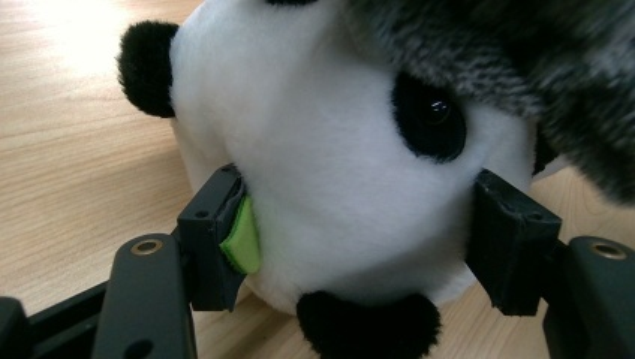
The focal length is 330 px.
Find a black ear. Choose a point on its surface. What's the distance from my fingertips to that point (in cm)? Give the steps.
Where the fingertips would meet: pixel (346, 185), depth ≈ 11.2 cm
Black ear: pixel (146, 39), depth ≈ 11.2 cm
Ahead = object depth − fingertip depth = 11.2 − 11.2 = 0.0 cm
Right of the fingertips ≈ -6.9 cm
Down from the fingertips ≈ -5.1 cm
Total distance = √(ahead² + right² + down²) = √(0.0² + (-6.9)² + (-5.1)²) = 8.6 cm
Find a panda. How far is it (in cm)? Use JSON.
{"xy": [360, 147], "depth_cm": 8.7}
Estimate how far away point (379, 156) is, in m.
0.09
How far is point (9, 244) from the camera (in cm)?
11.2
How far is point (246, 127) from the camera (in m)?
0.10
